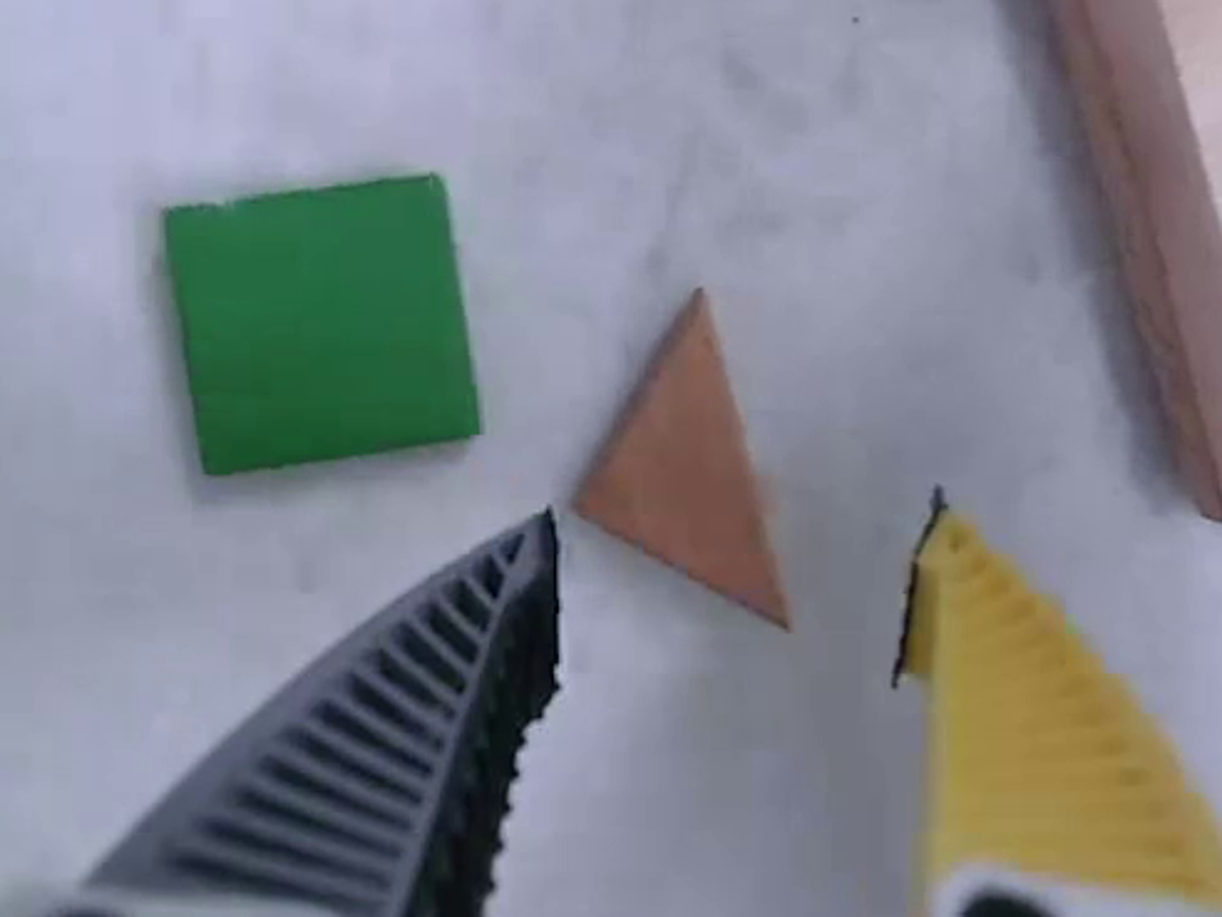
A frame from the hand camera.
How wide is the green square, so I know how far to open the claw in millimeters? Around 35 mm.
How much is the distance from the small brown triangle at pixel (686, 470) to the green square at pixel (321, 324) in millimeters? Around 51 mm.
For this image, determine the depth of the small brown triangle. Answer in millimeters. Around 148 mm.
